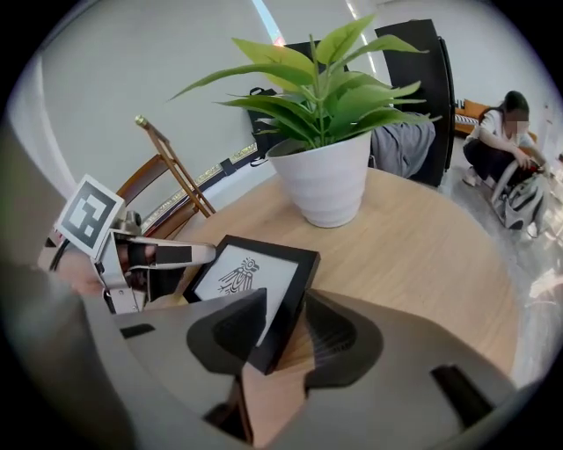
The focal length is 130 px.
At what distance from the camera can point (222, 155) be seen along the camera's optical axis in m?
0.852

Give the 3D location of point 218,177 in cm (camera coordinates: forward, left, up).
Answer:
(96.0, 51.3, 36.7)

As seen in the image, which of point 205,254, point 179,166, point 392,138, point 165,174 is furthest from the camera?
point 165,174

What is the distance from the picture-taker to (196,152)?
74.5 cm

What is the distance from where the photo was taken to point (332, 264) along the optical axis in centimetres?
13.4

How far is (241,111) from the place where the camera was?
2.537ft

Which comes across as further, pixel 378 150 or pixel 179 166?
pixel 179 166

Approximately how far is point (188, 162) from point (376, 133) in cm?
104.4

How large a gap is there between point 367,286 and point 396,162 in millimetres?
506

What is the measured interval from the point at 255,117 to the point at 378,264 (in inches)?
41.06

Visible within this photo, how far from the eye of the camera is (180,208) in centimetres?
64.8

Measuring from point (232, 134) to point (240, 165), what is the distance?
244 mm

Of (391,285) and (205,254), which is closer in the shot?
(391,285)

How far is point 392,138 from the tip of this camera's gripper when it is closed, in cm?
56.3

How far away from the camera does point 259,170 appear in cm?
80.7

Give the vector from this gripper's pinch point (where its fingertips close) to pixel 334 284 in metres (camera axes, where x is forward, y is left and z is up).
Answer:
(0.013, -0.057, -0.006)

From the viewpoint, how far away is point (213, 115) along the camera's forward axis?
69.1 cm

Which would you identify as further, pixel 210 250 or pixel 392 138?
pixel 392 138

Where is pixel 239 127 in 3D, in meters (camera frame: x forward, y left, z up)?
(0.828, 0.323, 0.711)

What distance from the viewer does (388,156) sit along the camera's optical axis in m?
0.364

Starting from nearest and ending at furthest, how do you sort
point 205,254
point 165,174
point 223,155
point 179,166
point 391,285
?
point 391,285 → point 205,254 → point 179,166 → point 165,174 → point 223,155

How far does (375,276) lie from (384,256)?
0.084 feet

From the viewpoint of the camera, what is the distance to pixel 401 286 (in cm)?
9.2

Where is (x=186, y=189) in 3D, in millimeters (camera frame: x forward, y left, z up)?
(428, 368, 132)

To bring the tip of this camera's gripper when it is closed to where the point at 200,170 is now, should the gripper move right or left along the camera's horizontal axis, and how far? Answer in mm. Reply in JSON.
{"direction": "left", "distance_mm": 578}

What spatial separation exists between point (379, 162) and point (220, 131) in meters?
0.971
